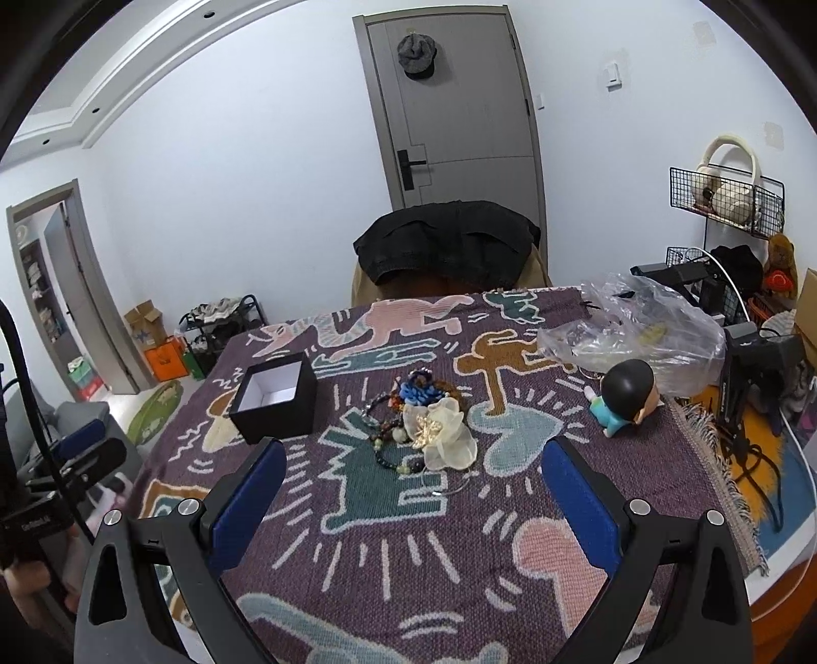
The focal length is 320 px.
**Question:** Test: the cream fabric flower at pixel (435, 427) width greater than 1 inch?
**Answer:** Yes

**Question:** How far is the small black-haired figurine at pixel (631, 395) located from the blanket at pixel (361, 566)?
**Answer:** Taking depth into account, the small black-haired figurine at pixel (631, 395) and the blanket at pixel (361, 566) are 11.8 inches apart.

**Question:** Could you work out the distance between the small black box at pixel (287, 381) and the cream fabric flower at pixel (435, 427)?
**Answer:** The 3D distance between the small black box at pixel (287, 381) and the cream fabric flower at pixel (435, 427) comes to 10.3 inches.

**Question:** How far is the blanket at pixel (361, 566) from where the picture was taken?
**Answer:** The blanket at pixel (361, 566) sits 9.2 inches from the camera.

